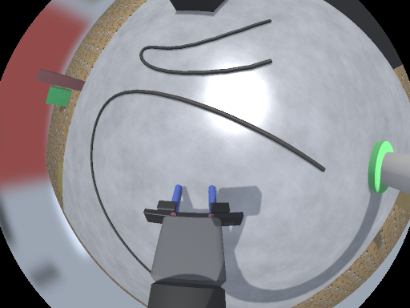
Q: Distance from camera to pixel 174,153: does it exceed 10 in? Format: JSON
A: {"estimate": false}
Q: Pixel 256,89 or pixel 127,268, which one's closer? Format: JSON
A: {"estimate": "pixel 256,89"}
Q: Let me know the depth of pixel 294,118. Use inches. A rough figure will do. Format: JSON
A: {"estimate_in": 5}
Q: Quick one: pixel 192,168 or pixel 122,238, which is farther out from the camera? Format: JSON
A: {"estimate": "pixel 122,238"}
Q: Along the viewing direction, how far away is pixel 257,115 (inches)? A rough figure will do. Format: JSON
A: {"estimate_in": 6}
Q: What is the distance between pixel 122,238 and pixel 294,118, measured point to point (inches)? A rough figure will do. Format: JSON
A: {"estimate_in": 15}
